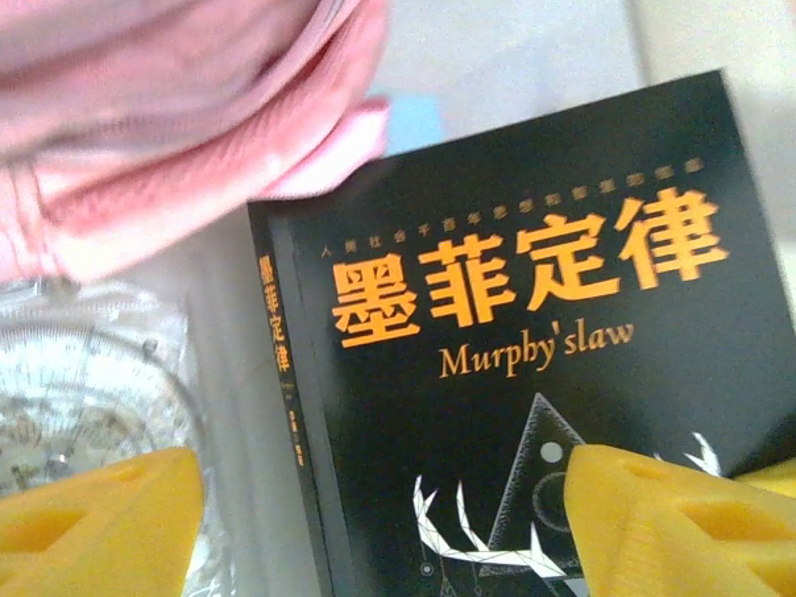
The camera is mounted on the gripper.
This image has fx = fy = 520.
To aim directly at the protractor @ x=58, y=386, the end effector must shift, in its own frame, down.
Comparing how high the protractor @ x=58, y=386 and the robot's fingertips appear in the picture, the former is higher.
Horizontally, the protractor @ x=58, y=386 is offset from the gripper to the left.
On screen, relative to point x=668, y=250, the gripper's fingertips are lower.
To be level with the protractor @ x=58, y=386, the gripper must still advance 5.8 centimetres.
